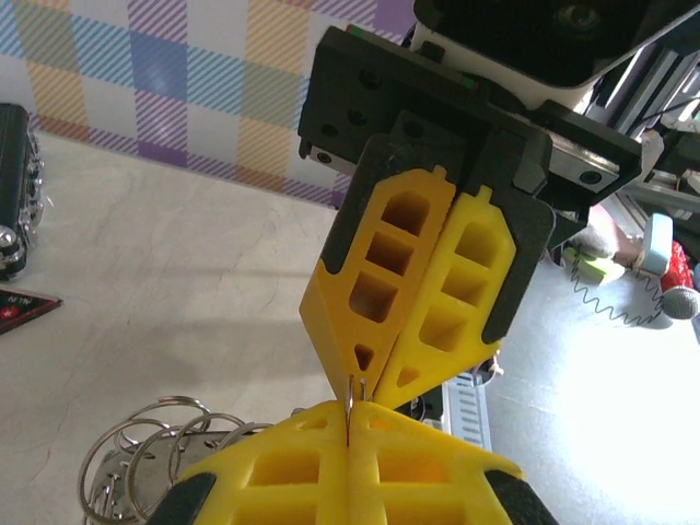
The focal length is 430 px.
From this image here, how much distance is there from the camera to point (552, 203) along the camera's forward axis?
0.474 ft

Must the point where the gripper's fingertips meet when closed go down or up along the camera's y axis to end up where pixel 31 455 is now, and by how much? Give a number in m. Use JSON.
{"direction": "down", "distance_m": 0.112}

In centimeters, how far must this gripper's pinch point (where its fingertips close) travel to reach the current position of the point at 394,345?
2.3

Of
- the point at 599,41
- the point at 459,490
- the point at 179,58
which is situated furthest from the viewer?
the point at 179,58

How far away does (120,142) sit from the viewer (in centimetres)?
75.1

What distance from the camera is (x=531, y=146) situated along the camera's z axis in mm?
112

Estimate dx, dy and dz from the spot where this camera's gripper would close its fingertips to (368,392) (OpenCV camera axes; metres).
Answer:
(0.005, -0.005, 0.010)

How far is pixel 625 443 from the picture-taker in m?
0.46

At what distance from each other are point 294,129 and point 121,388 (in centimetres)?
47.2

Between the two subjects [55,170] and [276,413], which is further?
[55,170]

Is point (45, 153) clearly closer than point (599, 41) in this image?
No

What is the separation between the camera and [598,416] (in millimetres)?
478

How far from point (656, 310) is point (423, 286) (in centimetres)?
71.5

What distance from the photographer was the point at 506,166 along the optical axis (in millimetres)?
110

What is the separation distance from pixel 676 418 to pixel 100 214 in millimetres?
750

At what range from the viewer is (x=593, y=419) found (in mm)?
472

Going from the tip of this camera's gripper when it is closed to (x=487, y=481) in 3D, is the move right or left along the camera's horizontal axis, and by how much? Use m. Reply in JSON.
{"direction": "right", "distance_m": 0.020}

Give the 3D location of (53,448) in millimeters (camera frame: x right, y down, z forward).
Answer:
(-228, 145, 334)

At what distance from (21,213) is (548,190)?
1.669 feet

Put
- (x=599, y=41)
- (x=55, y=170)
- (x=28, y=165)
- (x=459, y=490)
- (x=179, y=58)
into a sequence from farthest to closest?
(x=179, y=58)
(x=55, y=170)
(x=28, y=165)
(x=599, y=41)
(x=459, y=490)

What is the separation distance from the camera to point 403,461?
0.07 metres

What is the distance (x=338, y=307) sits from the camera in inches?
4.06

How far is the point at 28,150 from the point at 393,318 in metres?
0.63

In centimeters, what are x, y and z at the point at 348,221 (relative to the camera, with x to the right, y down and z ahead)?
(0.1, -1.0, 10.5)

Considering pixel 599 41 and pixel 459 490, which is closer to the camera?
pixel 459 490

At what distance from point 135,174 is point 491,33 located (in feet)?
2.10

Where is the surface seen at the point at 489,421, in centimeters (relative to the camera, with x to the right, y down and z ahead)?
(15.1, 16.3, 44.2)
